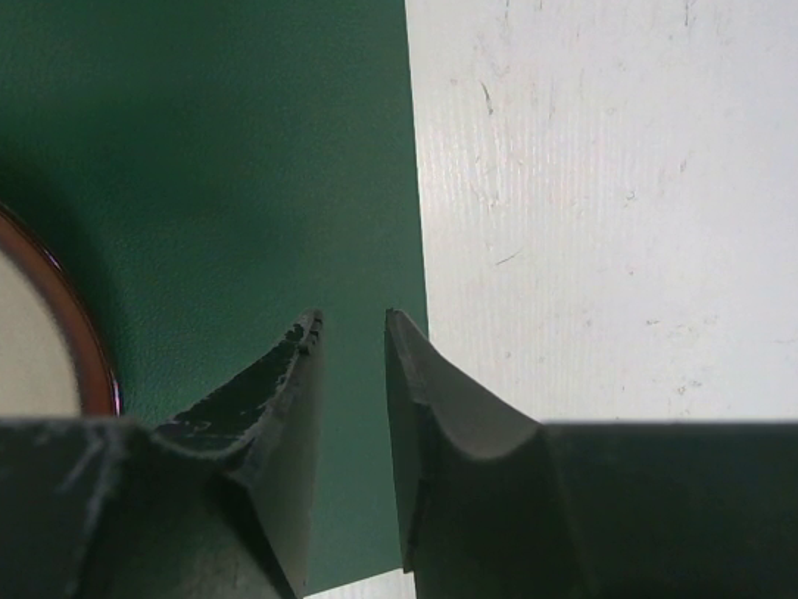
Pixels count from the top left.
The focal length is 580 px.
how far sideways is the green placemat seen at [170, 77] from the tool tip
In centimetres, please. It's 6.4cm to the left.
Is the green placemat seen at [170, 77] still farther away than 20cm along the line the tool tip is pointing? No
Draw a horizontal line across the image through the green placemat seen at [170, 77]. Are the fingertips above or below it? In the image, the fingertips are below the green placemat seen at [170, 77].
